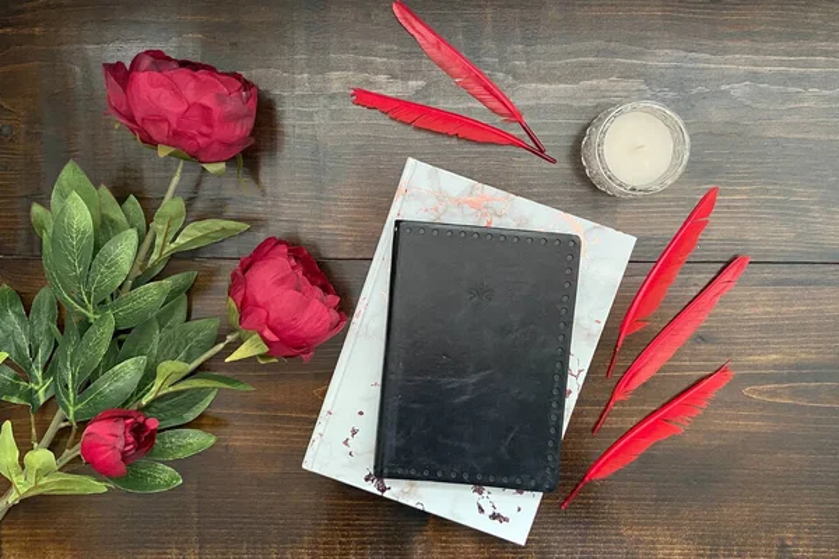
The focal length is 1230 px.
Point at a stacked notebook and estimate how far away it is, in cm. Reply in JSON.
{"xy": [469, 352], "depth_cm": 95.1}
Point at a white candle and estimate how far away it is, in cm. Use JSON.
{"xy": [638, 148], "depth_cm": 93.8}
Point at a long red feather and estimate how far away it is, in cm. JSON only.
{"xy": [441, 120], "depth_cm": 95.4}
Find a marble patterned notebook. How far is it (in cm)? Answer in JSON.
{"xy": [368, 347], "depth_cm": 97.1}
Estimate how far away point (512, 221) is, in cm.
97.0
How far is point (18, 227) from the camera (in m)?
0.96
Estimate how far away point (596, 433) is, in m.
0.98
